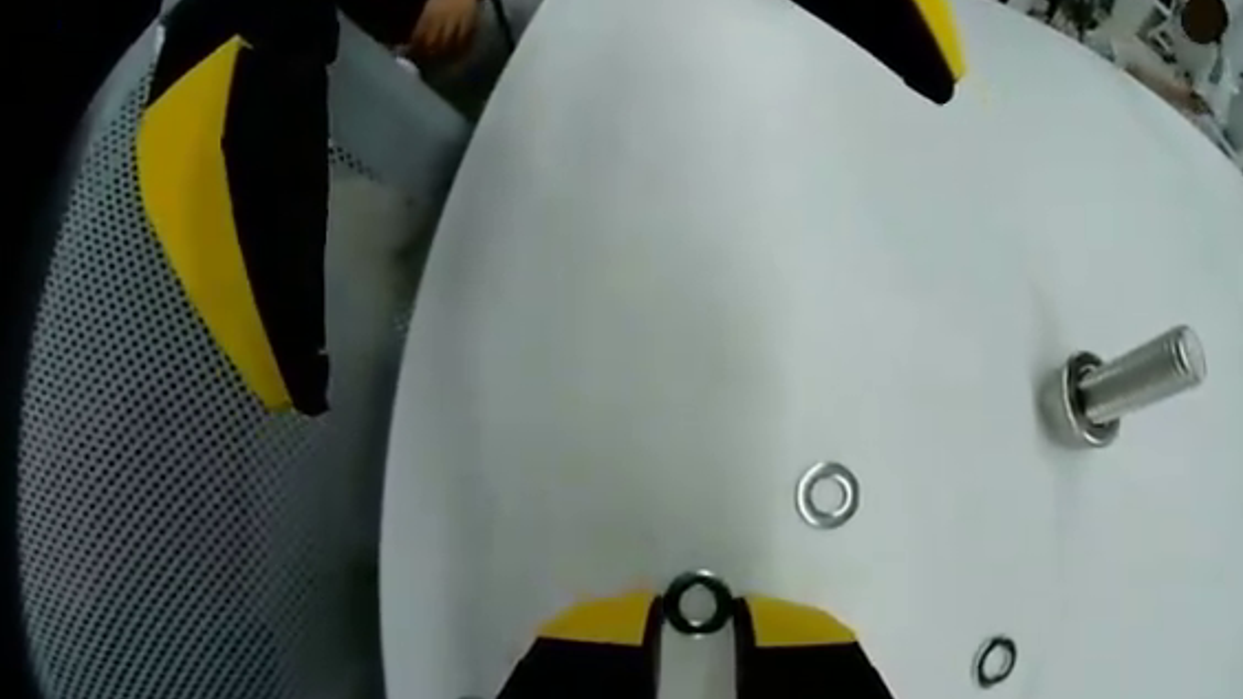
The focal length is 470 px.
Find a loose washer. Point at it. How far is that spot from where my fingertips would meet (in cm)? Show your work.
Where the fingertips would meet: pixel (692, 609), depth ≈ 12.5 cm
Loose washer: pixel (809, 497), depth ≈ 12.8 cm
Ahead = object depth − fingertip depth = 12.8 − 12.5 = 0.3 cm
Right of the fingertips ≈ 3.4 cm
Down from the fingertips ≈ -3.3 cm
Total distance = √(ahead² + right² + down²) = √(0.3² + 3.4² + (-3.3)²) = 4.7 cm
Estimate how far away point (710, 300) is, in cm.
14.5
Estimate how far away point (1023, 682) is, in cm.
10.6
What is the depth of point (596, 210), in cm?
15.6
